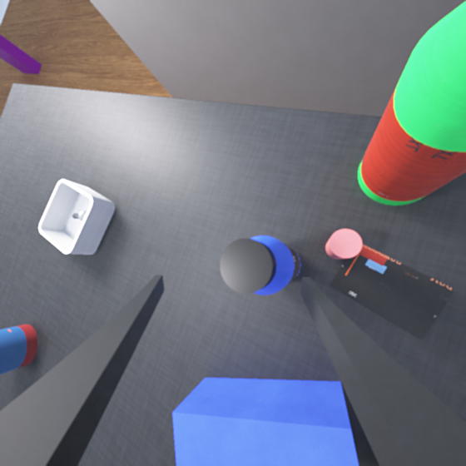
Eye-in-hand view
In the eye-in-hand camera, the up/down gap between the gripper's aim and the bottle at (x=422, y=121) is 0.09 meters up.
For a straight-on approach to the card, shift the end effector 0.15 meters to the right and 0.05 meters down.
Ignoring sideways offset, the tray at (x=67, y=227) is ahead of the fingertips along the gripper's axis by 0.24 meters.
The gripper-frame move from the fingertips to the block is 0.03 meters to the right, 0.12 meters down and 0.01 meters back.
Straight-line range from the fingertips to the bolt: 0.33 meters.
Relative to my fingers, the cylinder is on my right.
